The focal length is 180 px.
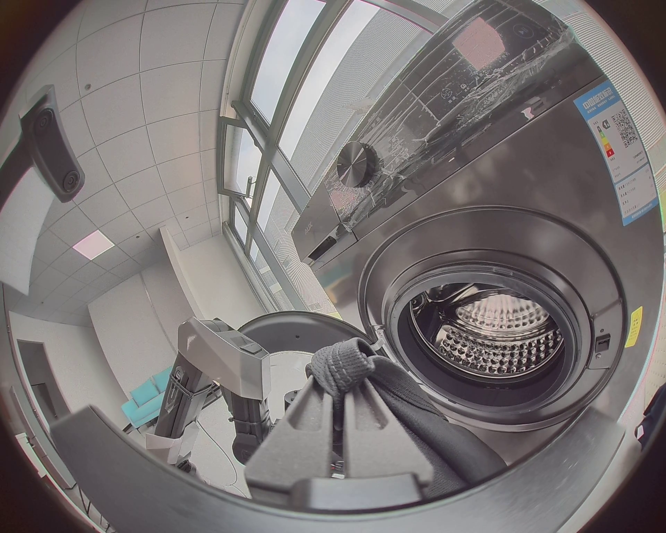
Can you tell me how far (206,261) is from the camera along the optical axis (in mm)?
3483

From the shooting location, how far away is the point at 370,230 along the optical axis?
9.93 inches

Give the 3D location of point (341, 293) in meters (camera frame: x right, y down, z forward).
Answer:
(0.018, 0.061, 0.398)

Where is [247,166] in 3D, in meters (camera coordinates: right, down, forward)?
(-1.143, -1.329, 2.082)

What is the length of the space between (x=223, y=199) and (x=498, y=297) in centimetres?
390.1

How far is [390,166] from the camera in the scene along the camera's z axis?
0.177 metres

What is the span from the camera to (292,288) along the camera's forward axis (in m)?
2.622

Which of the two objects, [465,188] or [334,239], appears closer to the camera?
[465,188]

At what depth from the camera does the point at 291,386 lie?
13.42 inches

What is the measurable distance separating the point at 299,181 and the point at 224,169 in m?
1.636

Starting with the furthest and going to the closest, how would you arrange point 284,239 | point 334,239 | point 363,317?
point 284,239
point 363,317
point 334,239

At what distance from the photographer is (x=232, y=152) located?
202.9 cm

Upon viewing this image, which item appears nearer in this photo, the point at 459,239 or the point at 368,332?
the point at 459,239

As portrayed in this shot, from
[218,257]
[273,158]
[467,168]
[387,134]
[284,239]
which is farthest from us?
[218,257]

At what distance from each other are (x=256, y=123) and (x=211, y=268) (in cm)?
312.9

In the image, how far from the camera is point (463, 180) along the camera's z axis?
0.137 metres

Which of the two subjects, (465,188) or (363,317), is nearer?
(465,188)

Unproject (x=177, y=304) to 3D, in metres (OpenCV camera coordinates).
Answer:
(-2.506, 0.615, 2.289)

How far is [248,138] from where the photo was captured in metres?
1.764

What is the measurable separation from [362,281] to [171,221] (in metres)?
3.704

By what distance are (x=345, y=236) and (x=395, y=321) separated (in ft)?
0.579

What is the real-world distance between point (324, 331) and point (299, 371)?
10.4 cm

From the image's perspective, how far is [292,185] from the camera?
4.771 feet
